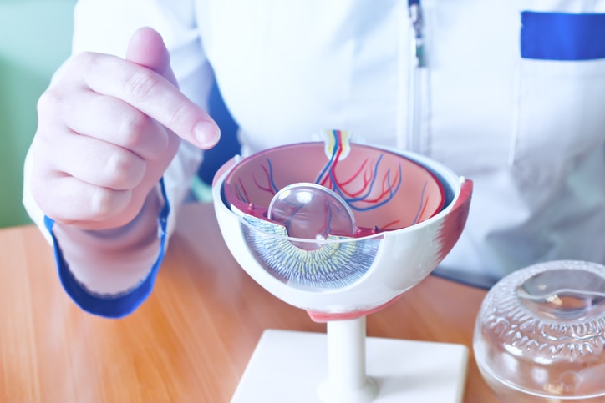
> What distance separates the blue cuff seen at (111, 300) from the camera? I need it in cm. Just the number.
66.8
